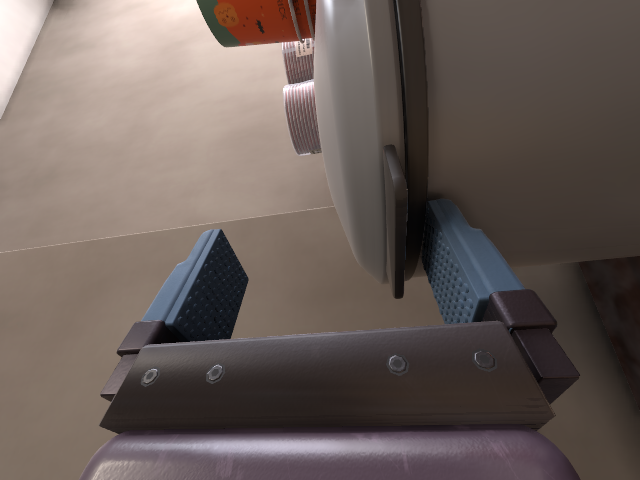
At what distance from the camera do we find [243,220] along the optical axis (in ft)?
2.01

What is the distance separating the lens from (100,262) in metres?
0.65

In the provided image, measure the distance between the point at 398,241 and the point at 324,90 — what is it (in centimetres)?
9.0

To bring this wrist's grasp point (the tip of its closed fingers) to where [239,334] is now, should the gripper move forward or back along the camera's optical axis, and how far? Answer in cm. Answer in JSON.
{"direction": "forward", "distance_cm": 39.6}

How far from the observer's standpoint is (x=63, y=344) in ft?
1.93

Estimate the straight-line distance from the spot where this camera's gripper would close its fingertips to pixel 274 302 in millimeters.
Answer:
434

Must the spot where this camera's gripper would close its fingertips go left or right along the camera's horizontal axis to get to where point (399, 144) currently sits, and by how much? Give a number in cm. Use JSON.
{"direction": "right", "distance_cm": 2.9}

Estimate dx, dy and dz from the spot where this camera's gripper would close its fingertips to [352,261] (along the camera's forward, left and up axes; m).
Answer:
(0.404, -0.064, -0.041)

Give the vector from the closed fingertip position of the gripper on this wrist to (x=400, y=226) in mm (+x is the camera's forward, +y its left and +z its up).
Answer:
(-31, -28, 8)

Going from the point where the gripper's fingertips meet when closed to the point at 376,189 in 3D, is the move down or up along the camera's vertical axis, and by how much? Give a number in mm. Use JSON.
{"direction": "up", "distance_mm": 25}

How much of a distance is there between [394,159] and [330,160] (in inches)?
2.49

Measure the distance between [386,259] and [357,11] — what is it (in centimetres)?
11.0

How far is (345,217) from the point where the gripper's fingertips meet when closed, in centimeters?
3.7

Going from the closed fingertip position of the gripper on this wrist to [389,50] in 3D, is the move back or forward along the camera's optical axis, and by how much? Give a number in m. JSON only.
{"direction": "back", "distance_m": 0.034}

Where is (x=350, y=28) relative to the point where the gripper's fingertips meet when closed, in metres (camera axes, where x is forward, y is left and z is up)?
(-0.027, -0.009, 0.087)

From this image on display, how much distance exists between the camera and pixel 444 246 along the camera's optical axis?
9.7 centimetres

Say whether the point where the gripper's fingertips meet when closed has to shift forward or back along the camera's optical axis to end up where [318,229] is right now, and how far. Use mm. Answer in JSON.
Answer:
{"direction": "forward", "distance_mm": 441}

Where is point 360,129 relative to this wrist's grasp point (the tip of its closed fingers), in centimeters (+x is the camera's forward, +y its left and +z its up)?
(-2.0, -1.5, 5.0)

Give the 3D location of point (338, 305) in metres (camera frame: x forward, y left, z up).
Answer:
(0.512, -0.036, -0.128)

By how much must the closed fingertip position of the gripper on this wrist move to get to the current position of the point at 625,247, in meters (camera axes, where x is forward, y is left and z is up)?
(0.015, -0.168, -0.002)
